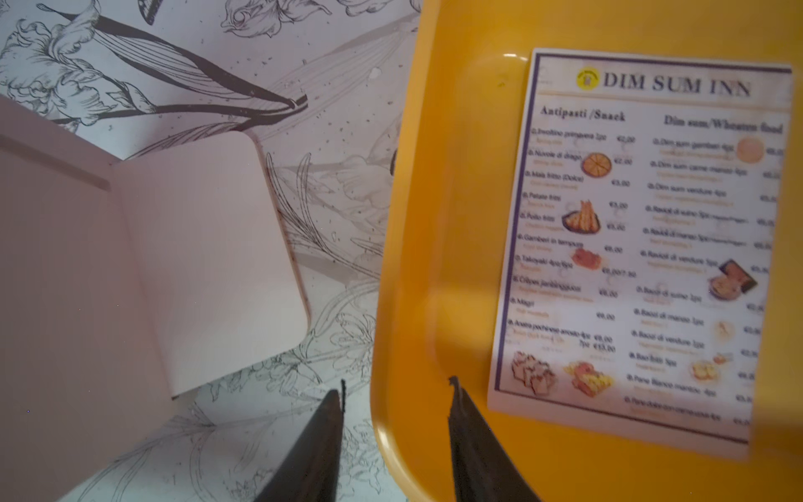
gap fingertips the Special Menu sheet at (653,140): 202 mm
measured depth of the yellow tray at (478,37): 179 mm
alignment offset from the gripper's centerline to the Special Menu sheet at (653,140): Right by 153 mm, then up by 66 mm
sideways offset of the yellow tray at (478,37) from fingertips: Right by 52 mm
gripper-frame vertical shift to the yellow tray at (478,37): Up by 119 mm
